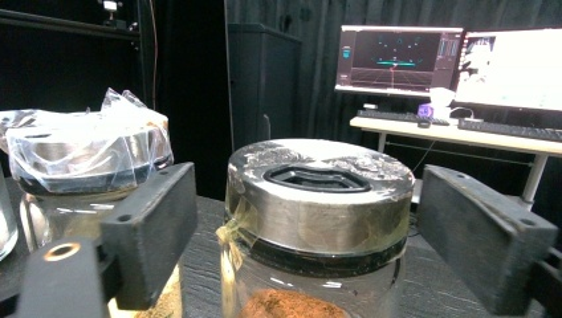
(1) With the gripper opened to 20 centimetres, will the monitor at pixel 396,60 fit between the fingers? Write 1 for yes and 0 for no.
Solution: 0
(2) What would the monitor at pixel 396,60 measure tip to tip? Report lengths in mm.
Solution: 588 millimetres
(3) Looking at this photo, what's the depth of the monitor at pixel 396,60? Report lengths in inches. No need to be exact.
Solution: 59 inches
